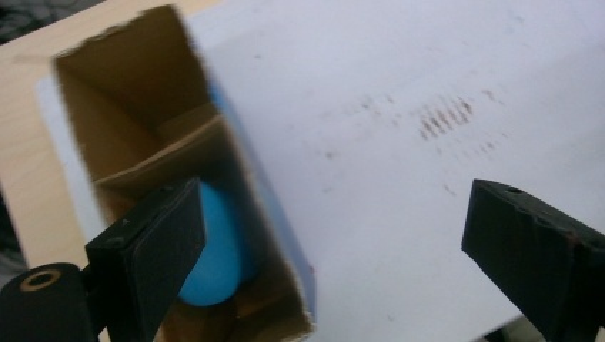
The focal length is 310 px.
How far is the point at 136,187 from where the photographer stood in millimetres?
223

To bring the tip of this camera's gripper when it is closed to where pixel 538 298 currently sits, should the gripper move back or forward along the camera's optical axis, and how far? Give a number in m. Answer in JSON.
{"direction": "back", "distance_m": 0.043}

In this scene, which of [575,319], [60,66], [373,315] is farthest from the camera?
[373,315]

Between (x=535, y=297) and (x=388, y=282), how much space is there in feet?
0.986

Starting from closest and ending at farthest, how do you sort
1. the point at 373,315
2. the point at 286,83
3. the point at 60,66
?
1. the point at 60,66
2. the point at 373,315
3. the point at 286,83

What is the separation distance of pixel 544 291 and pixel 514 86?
0.414 m

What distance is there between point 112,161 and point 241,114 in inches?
6.80

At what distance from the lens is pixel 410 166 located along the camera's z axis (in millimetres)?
371

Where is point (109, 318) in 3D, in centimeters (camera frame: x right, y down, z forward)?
(-4.0, 3.1, 6.4)

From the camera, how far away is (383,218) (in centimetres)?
36.1

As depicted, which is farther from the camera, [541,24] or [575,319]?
[541,24]

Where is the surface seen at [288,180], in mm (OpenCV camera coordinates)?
(-14, 11, 364)

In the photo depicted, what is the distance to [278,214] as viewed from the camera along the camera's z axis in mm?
358

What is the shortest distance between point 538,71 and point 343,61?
0.832 feet

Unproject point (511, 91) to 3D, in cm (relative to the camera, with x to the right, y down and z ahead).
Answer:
(26.8, -10.1, 39.0)

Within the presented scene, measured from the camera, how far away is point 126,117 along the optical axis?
29.5cm

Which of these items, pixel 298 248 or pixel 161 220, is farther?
pixel 298 248

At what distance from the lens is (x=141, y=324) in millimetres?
65

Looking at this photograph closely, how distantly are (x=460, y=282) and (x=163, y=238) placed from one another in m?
0.369

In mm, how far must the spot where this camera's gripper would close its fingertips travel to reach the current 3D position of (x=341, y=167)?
259

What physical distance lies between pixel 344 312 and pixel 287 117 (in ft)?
0.771

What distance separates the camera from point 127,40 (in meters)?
0.232

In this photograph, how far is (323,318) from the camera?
13.46 inches

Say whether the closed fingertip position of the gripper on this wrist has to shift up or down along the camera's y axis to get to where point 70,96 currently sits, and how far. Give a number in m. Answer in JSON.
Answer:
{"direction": "up", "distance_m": 0.059}

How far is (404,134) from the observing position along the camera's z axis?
1.238 ft

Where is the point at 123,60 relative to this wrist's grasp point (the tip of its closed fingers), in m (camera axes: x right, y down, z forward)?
(-0.154, -0.096, 0.134)

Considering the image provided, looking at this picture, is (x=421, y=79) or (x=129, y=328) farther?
(x=421, y=79)
